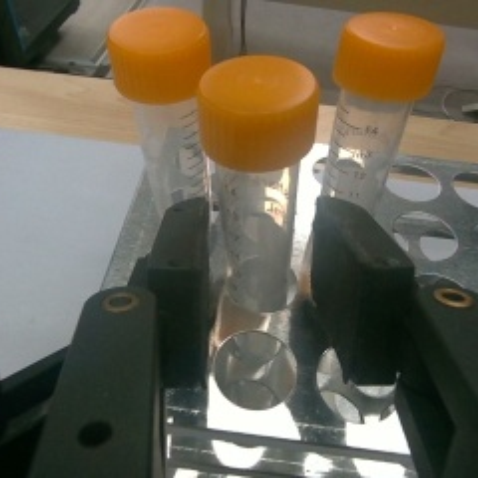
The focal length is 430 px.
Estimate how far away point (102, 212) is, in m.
0.223
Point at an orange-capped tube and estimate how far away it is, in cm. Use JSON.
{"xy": [257, 90], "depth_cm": 7.0}
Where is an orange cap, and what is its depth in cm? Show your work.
Location: (158, 38)
Opposite edges: (110, 55), (210, 55)
Apparent size = 210 − 110 = 100 px
Physical size ≈ 2.0 cm
Depth = focal length × physical size / apparent size = 430 × 2.0 / 100 = 8.6 cm
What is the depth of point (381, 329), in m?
0.076
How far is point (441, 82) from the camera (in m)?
1.691
